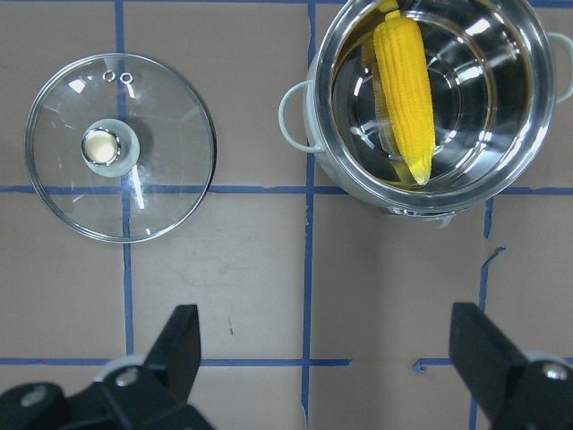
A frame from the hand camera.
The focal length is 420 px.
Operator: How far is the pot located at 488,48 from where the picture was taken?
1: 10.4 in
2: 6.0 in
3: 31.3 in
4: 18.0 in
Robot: 4
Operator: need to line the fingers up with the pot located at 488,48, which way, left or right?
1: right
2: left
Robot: 1
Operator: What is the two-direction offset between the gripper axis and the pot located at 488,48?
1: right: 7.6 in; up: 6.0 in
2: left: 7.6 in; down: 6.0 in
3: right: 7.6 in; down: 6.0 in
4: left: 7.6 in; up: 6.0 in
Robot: 1
